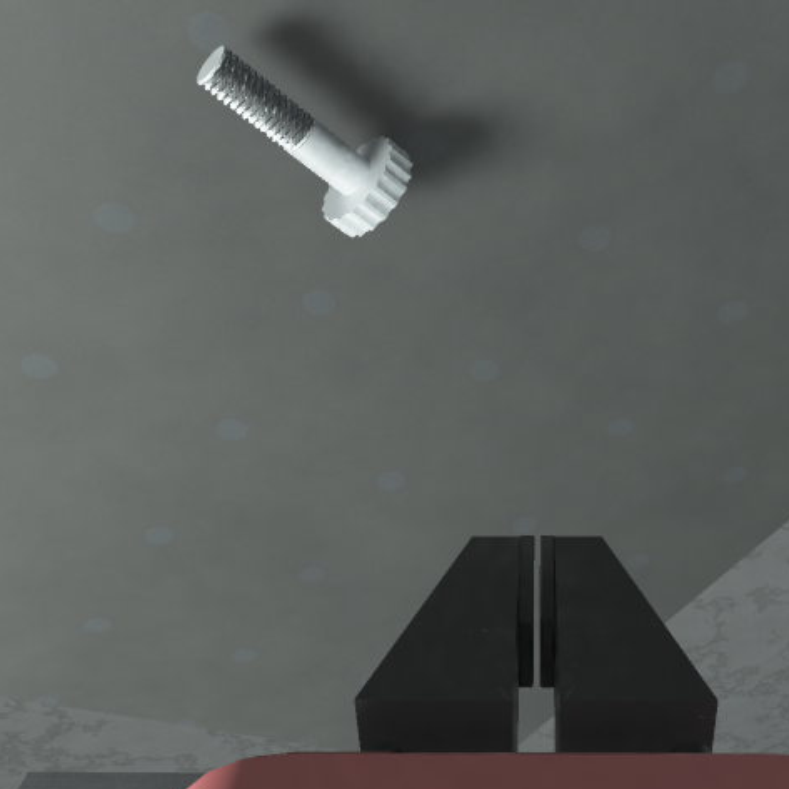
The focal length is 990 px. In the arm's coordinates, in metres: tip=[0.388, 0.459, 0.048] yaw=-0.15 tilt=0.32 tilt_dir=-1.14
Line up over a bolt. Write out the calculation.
Bolt: pixel (304, 137)
Going straight down, the gripper lands at: (451, 165)
Offset right in the picture ≈ -0.033 m
Offset up in the picture ≈ 0.020 m
Picture right, in the arm's axes = (cos(yaw), sin(yaw)) = (cos(-0.15), sin(-0.15)) = (0.989, -0.149)
Picture up, in the arm's axes = (-sin(yaw), cos(yaw)) = (0.149, 0.989)
Move = offset right × picture right + offset up × picture up = -0.033 × (0.989, -0.149) + 0.020 × (0.149, 0.989) = (-0.030, 0.025) m
Goal = tip + move = (0.388, 0.459) + (-0.030, 0.025) = (0.358, 0.484) m
Distance to move = √((-0.030)² + 0.025²) = 0.039 m
Already lined up (within 0.02 m)? 0.039 ≥ 0.02, so no
